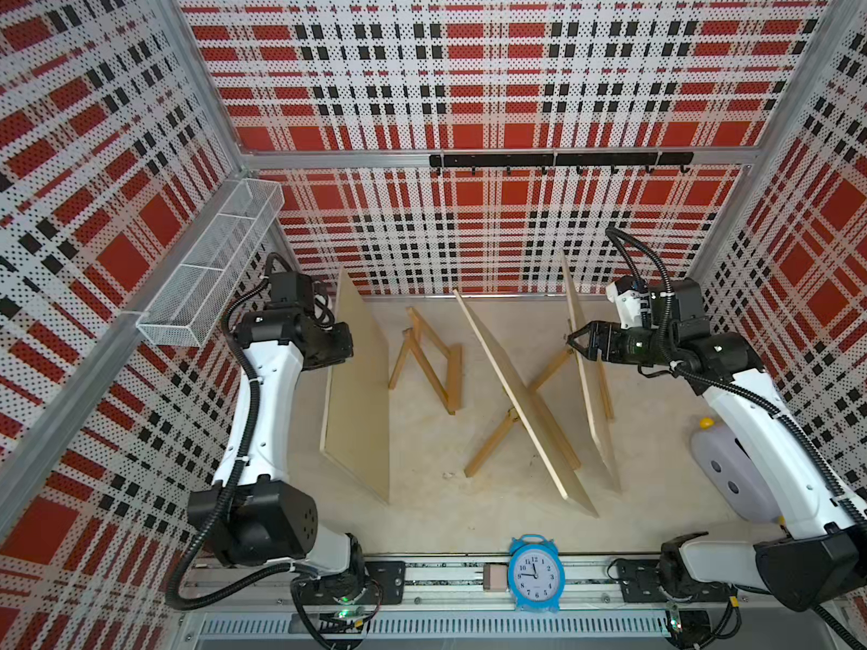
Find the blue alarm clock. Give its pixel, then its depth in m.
(537, 564), 0.750 m
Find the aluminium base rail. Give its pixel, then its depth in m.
(410, 597), 0.738 m
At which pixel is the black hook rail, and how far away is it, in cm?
(653, 160), 90.9 cm
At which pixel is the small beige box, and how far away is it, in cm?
(495, 575), 74.8 cm
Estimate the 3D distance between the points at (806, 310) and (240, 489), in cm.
102.4
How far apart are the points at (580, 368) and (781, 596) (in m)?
0.371
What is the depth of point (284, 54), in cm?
76.9
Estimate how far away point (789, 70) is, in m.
0.795
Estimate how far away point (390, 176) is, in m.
0.967
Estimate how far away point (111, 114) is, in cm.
61.4
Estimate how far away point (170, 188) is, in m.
0.730
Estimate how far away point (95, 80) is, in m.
0.592
